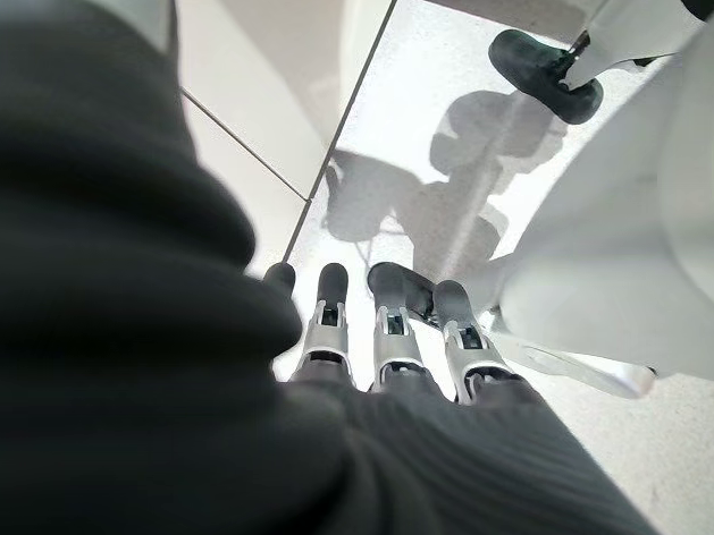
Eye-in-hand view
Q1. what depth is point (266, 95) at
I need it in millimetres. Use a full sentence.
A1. The camera is separated from point (266, 95) by 265 mm.

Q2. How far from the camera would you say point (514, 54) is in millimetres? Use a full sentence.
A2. Judging by eye, point (514, 54) is 480 mm from the camera.

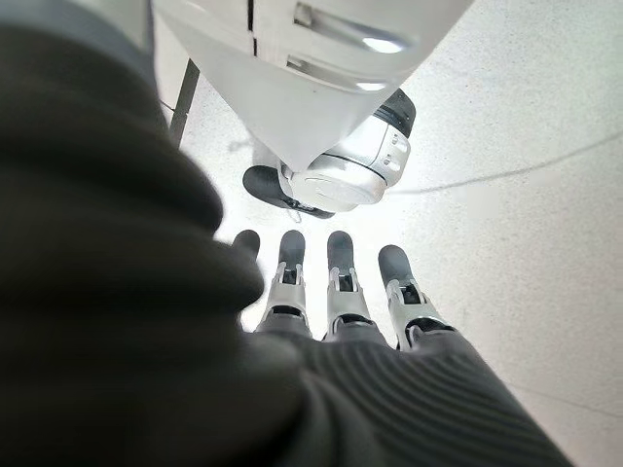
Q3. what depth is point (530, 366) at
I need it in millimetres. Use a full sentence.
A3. The camera is separated from point (530, 366) by 550 mm.

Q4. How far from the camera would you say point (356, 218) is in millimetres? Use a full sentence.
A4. Judging by eye, point (356, 218) is 522 mm from the camera.

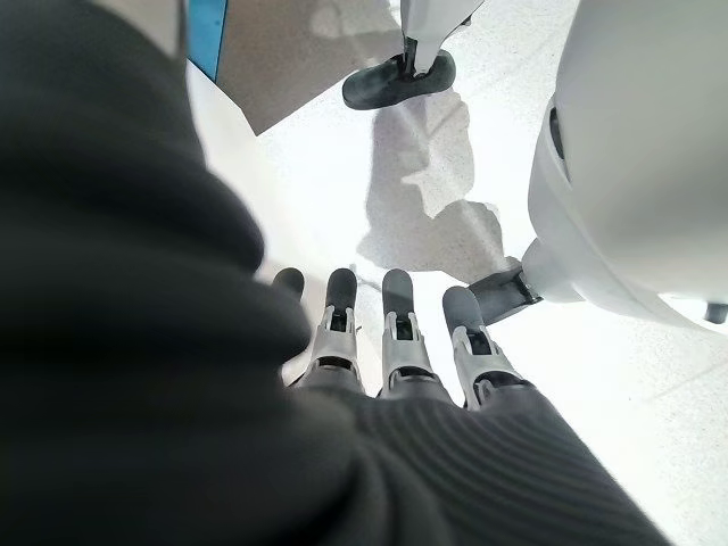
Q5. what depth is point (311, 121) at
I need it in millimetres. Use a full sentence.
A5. The camera is separated from point (311, 121) by 543 mm.

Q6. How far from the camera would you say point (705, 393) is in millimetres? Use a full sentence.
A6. Judging by eye, point (705, 393) is 422 mm from the camera.

